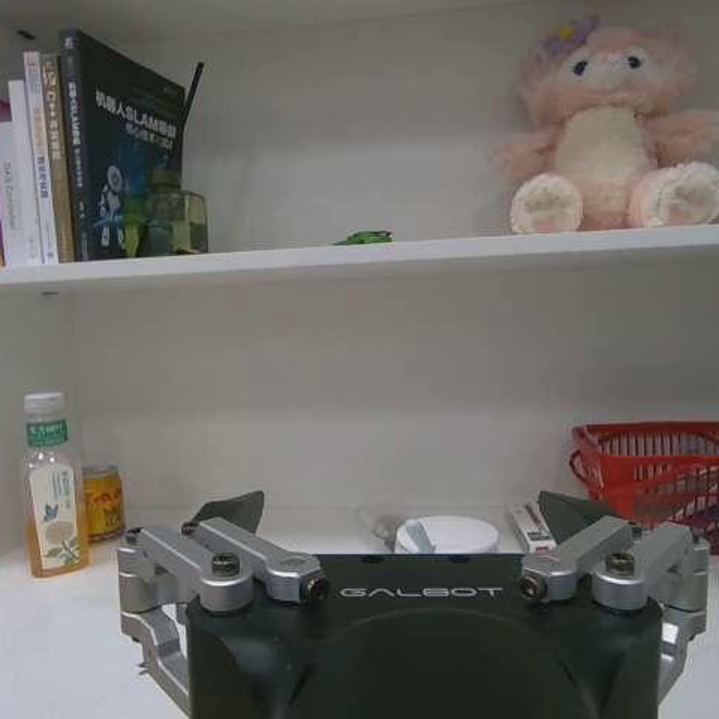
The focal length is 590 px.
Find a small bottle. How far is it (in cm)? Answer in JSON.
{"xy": [59, 547], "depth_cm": 66.0}
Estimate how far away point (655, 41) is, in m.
0.669
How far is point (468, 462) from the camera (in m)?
0.826
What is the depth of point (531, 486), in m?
0.816
